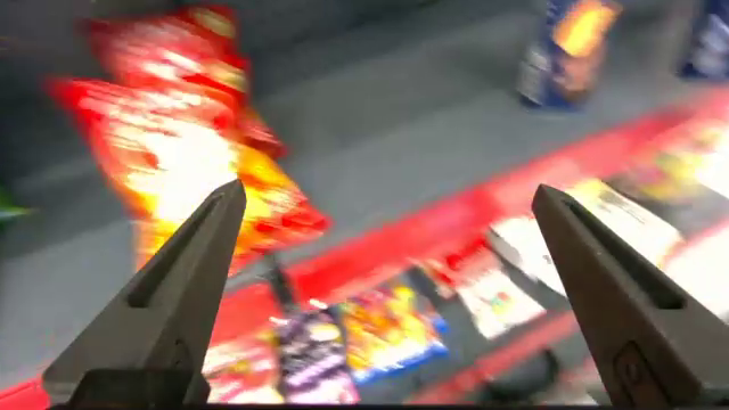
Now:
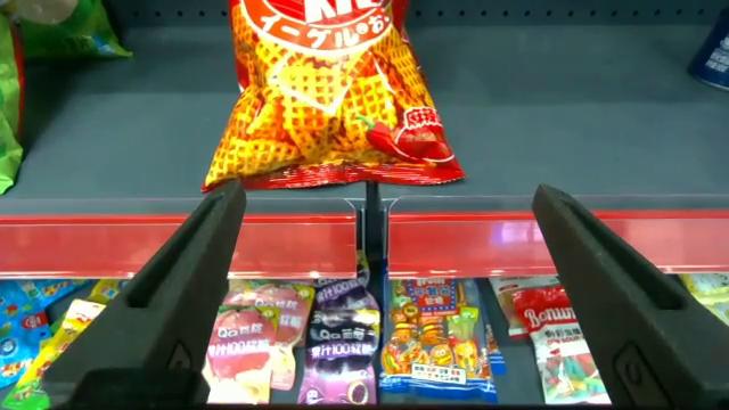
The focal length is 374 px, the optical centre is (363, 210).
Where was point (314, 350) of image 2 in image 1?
[293, 379]
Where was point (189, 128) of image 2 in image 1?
[114, 260]
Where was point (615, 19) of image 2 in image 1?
[414, 42]
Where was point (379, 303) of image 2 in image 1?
[334, 318]
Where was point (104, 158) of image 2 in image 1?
[52, 315]
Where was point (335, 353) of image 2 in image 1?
[311, 375]
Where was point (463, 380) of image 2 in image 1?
[418, 349]
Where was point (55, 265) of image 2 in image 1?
out of view
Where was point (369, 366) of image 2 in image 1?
[343, 372]
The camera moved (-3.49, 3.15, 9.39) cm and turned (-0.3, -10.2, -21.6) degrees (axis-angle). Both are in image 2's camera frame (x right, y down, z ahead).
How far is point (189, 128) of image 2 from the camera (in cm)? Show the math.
Match in image 1: (114, 260)
Lens distortion: small
With the camera's turn undone = (114, 260) rotated by (0.3, 10.2, 21.6) degrees = (199, 179)
Disparity in y = 179 − 128 = 51 px
Pixels from centre = 179 − 210 = -31 px
Depth = (focal length × move down − pixels from centre × move ahead) ÷ disparity = (374 × 3.15 − (-31) × 9.39) ÷ 51 = (1178.1 − (-291.09)) ÷ 51 = 1469.19 ÷ 51 = 28.8 cm
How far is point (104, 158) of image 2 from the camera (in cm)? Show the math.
Match in image 1: (52, 315)
Lens distortion: small
With the camera's turn undone = (52, 315) rotated by (0.3, 10.2, 21.6) degrees = (137, 205)
Disparity in y = 205 − 158 = 47 px
Pixels from centre = 205 − 210 = -5 px
Depth = (focal length × move down − pixels from centre × move ahead) ÷ disparity = (374 × 3.15 − (-5) × 9.39) ÷ 47 = (1178.1 − (-46.95)) ÷ 47 = 1225.05 ÷ 47 = 26.1 cm
